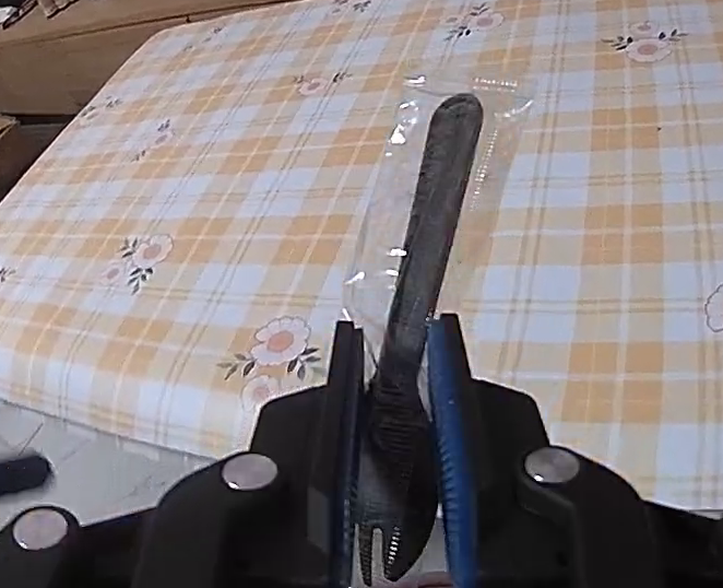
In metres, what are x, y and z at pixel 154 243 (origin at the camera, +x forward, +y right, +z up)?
(0.535, -0.170, 0.038)

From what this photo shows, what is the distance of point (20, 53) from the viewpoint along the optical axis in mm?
1453

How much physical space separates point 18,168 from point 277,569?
1.379 meters

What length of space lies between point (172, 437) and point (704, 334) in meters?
0.318

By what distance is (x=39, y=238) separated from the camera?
0.608m

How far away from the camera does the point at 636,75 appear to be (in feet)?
1.562

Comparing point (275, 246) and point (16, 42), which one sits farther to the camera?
point (16, 42)

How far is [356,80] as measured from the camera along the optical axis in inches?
23.78

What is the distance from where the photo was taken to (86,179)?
0.654 meters

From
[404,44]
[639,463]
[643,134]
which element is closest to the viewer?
[639,463]

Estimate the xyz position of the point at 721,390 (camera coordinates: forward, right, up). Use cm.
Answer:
(29.5, 17.4, -5.3)

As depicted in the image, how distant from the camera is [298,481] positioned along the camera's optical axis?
3.44 inches

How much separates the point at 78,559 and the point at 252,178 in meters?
0.500

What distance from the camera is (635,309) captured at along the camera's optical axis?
34.5 cm

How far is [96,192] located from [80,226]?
0.050m

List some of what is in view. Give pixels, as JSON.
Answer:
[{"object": "clear wrapper", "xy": [430, 230]}]

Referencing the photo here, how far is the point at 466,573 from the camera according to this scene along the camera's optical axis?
0.071 m

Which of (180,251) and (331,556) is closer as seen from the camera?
(331,556)
